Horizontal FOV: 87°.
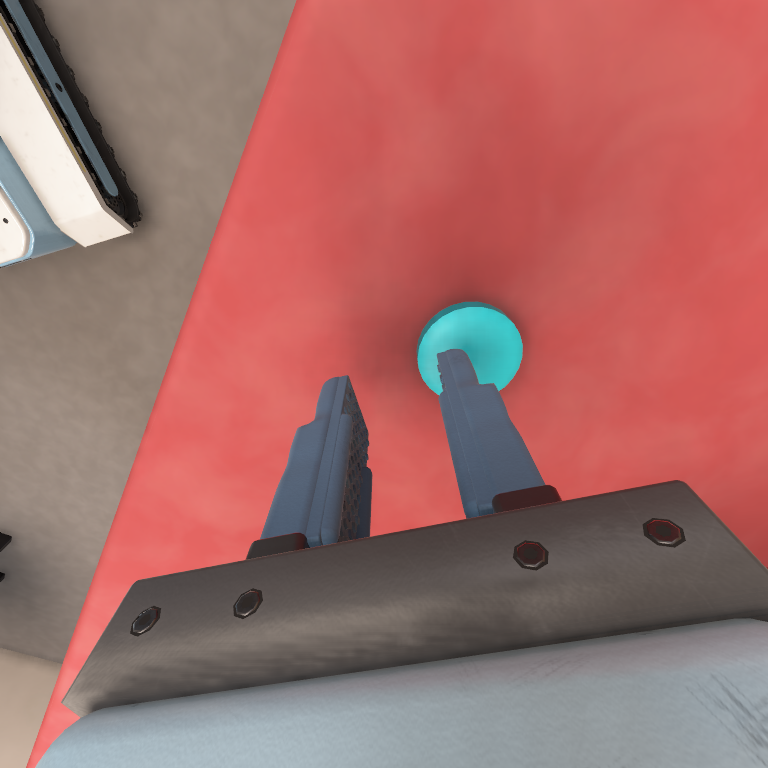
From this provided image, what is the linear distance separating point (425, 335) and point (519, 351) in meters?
0.040

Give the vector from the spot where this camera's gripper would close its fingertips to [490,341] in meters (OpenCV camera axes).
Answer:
(0.037, -0.021, 0.009)

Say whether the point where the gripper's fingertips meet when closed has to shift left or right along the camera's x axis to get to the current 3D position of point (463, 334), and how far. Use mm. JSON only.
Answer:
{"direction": "right", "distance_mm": 26}

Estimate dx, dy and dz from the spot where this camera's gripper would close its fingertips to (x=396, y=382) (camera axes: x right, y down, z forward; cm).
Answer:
(-0.1, -0.5, 2.9)

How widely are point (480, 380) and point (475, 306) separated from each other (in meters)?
0.032

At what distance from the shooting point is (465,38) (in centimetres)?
12.4

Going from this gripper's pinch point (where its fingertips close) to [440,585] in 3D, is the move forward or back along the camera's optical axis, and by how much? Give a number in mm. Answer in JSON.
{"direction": "back", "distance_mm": 97}

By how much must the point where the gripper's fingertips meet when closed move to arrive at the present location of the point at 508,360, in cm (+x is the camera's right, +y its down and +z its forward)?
(4.5, -1.4, 1.3)

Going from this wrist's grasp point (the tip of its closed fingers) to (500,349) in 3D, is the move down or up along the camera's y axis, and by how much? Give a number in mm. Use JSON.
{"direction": "up", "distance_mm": 18}

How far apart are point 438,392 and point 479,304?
41mm

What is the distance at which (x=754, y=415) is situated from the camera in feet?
0.624

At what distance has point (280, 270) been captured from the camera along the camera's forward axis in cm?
15.9

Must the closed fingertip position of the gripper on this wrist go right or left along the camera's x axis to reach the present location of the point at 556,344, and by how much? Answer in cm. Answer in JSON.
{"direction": "right", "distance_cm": 6.8}

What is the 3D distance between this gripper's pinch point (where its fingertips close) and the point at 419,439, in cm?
5.2

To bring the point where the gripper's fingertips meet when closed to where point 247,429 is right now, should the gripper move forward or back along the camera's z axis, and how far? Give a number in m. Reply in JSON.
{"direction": "forward", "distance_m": 0.043}

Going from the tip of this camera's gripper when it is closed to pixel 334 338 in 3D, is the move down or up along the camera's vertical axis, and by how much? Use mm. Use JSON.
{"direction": "up", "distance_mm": 24}

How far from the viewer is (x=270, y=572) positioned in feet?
0.216

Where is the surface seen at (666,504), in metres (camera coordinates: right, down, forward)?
(0.041, 0.017, 0.058)

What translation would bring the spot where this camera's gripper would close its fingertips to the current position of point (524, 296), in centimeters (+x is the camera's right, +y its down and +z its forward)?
(5.1, -4.0, 1.0)

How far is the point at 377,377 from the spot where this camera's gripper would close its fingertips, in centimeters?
3.1
